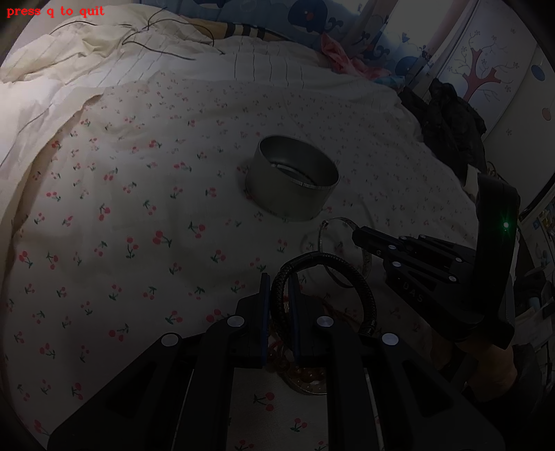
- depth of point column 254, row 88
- about 15.7 in
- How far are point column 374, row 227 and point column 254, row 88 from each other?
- about 14.8 in
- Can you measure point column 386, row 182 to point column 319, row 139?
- about 5.5 in
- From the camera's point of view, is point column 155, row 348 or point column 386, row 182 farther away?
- point column 386, row 182
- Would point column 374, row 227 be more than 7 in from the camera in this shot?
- yes
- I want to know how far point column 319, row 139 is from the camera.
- about 13.9 in
